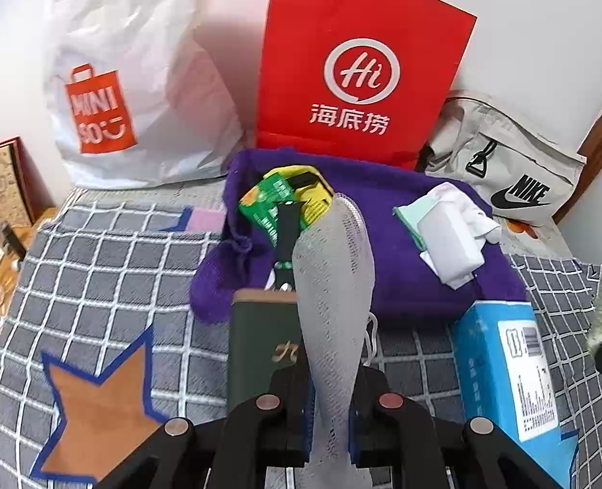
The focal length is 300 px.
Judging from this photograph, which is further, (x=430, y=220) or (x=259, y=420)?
(x=430, y=220)

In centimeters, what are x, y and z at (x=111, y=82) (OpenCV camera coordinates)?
(-17.5, -15.0, 19.8)

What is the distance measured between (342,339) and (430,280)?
0.258 meters

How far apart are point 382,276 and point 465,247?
9.4cm

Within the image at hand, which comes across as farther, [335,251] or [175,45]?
[175,45]

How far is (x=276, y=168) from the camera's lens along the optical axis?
33.4 cm

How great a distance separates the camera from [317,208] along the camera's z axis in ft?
0.945

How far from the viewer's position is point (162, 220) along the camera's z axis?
1.009 feet

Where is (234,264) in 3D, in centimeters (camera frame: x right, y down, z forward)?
(-6.0, 1.7, 26.0)

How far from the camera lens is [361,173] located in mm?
375

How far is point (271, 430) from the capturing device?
6.6 centimetres

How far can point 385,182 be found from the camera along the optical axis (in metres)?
0.382

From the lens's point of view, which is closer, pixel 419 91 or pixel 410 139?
pixel 419 91

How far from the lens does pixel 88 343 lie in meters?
0.208

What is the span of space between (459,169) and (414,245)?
0.513ft

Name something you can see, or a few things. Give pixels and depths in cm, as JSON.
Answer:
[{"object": "purple towel", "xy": [398, 272], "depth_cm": 30.7}, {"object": "checked bedspread", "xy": [106, 272], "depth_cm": 25.7}, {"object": "red bag", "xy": [360, 76], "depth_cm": 29.1}]

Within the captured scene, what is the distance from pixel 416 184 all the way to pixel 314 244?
34.4 centimetres

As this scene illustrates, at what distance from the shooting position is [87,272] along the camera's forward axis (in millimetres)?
252
